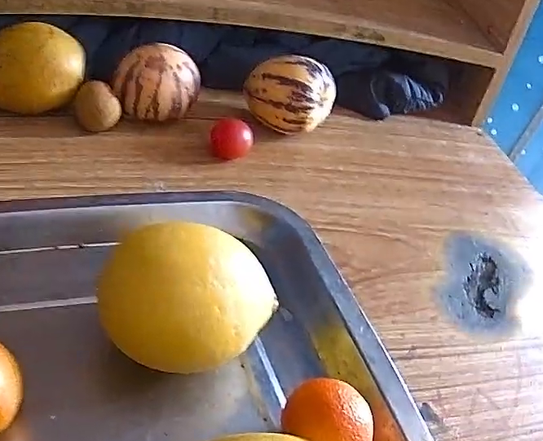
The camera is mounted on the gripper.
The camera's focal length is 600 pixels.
Could you estimate how far the spot at (350, 103) is from the camera (m)? Round it.
Around 0.44 m.
the spot at (466, 381) vs the spot at (493, 263), which is further away
The spot at (493, 263).
Does the spot at (267, 152) or the spot at (393, 356) sit farther from the camera?
The spot at (267, 152).
Not the pixel distance, the real one: how far is the spot at (350, 103) from the spot at (393, 356) (m)? Round it.
Around 0.23 m.
Estimate the distance from the camera to the spot at (20, 343). In m, please. Round it.
Around 0.22 m.
depth of the spot at (373, 42)
In m, please. Round it.
Around 0.42 m.
Quick check: how far is the spot at (20, 343) from the spot at (466, 381) (m)? Round it.
Around 0.19 m.
